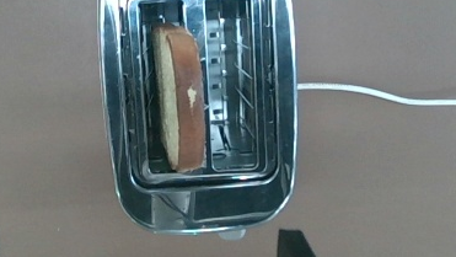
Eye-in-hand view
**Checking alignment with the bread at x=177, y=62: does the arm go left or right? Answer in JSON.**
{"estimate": "right"}

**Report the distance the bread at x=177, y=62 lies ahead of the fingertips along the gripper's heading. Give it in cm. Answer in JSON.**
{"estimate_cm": 16.4}

